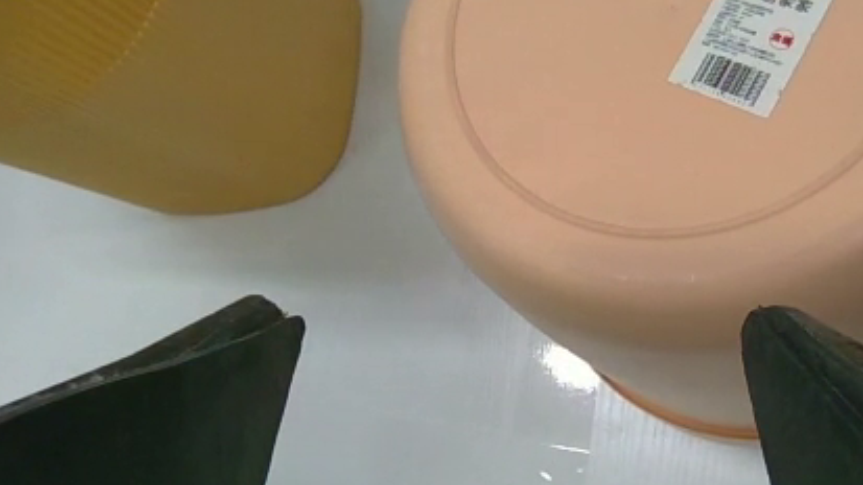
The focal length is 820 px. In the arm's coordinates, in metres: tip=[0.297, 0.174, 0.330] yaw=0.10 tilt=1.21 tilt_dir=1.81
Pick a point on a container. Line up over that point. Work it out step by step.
Container: at (724, 40)
Spot straight below the gripper: (717, 425)
Offset right in the image ≈ 0.033 m
Offset up in the image ≈ 0.096 m
Image right, in the arm's axes = (cos(yaw), sin(yaw)) = (cos(0.10), sin(0.10)) = (0.995, 0.100)
Image up, in the arm's axes = (-sin(yaw), cos(yaw)) = (-0.100, 0.995)
Move = offset right * image right + offset up * image up = 0.033 * (0.995, 0.100) + 0.096 * (-0.100, 0.995) = (0.023, 0.099) m
New position = tip + move = (0.297, 0.174) + (0.023, 0.099) = (0.320, 0.273) m
Length of the move = sqrt(0.023^2 + 0.099^2) = 0.102 m
Lined up before moving (within 0.02 m)? 0.102 >= 0.02, so no
